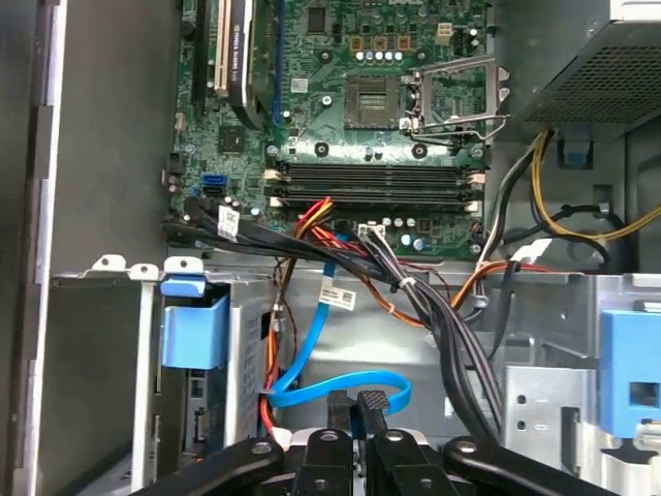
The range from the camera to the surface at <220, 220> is 0.246 m.
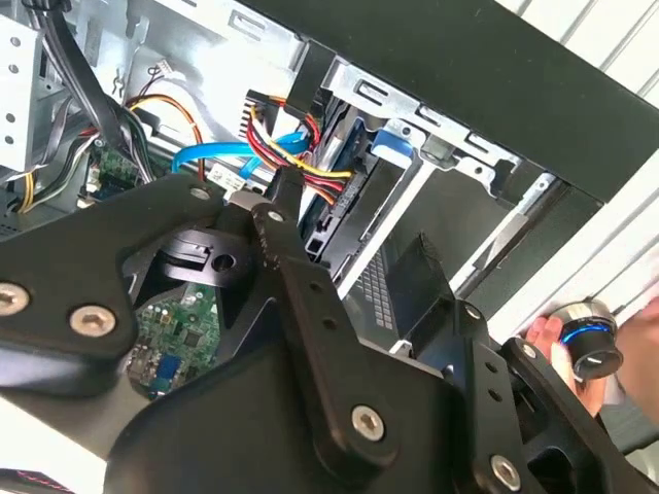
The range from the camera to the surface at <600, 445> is 0.087 m.
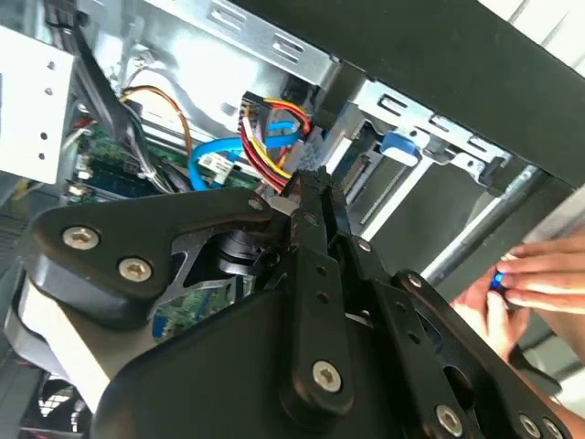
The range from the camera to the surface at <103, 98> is 0.171 m.
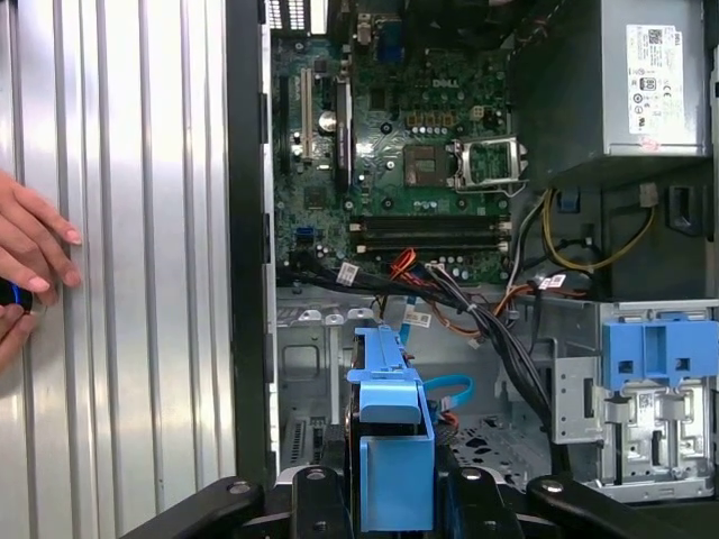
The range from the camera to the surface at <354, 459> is 0.130 m.
